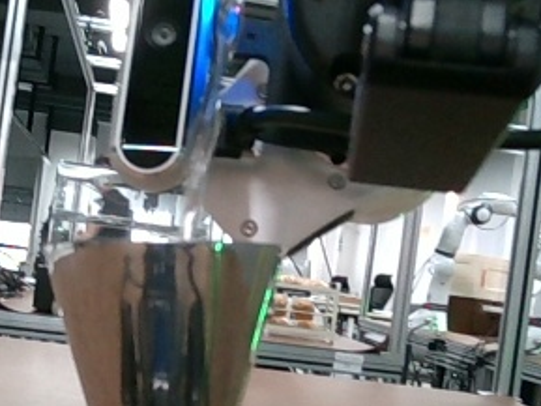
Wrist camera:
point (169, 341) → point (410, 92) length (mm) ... 77
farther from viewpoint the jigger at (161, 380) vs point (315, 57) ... point (315, 57)
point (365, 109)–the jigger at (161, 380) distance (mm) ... 80
